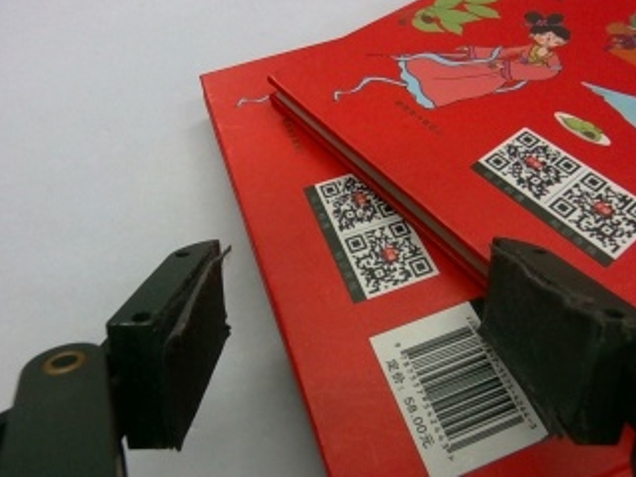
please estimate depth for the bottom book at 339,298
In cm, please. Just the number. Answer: 10.2
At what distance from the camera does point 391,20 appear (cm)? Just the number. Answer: 17.7
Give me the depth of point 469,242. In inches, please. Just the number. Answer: 3.9
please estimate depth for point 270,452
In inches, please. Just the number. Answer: 4.7
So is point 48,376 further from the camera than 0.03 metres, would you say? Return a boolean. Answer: true
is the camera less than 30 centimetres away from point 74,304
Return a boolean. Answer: true
